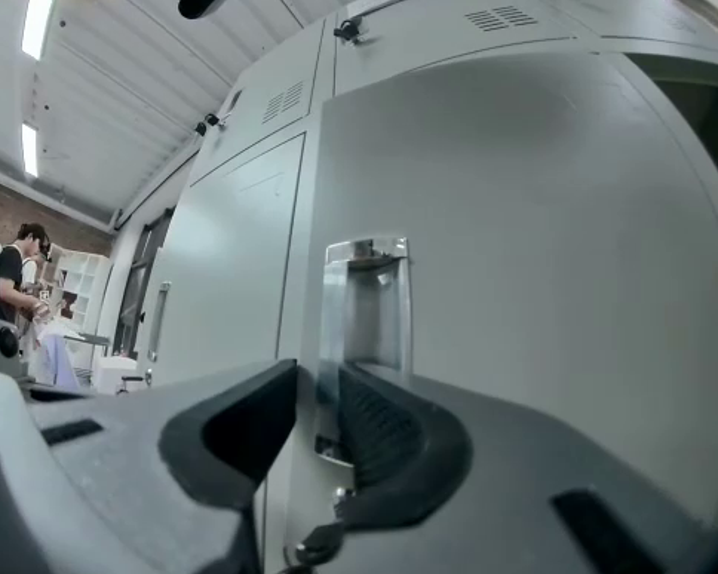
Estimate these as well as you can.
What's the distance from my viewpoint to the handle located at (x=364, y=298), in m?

Around 0.127 m.

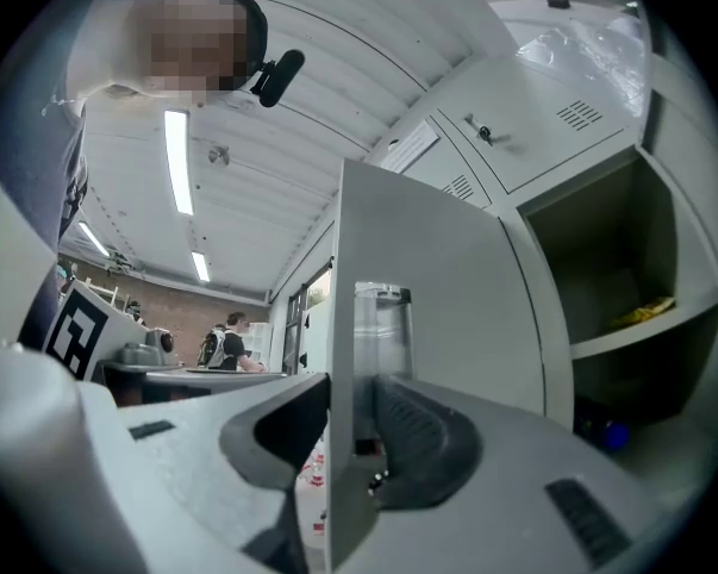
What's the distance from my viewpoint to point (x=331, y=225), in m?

Around 2.121 m.

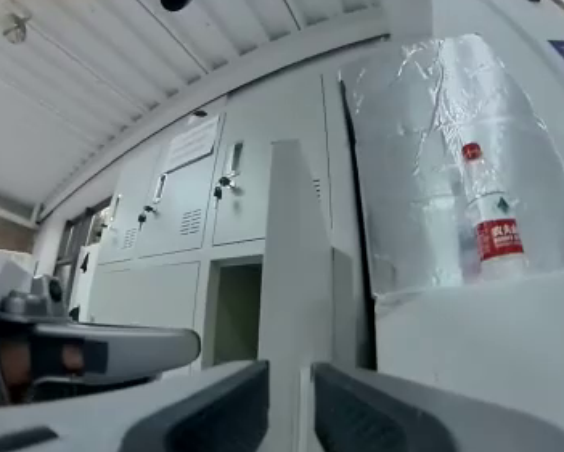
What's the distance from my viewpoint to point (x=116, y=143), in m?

Around 2.071 m.

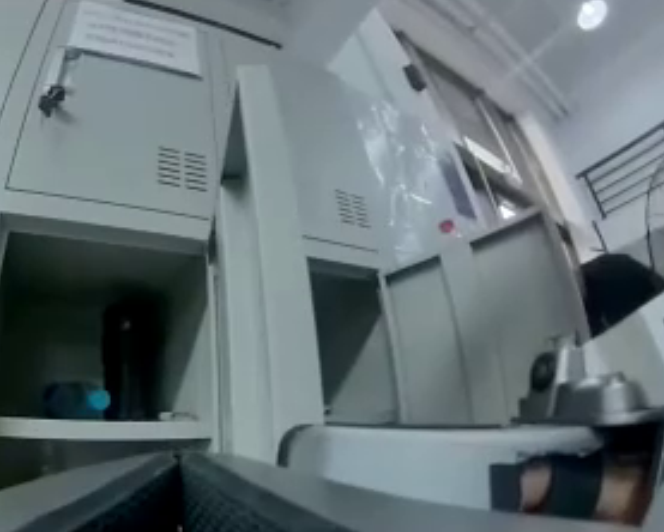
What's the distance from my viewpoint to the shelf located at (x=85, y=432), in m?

Around 0.244 m.

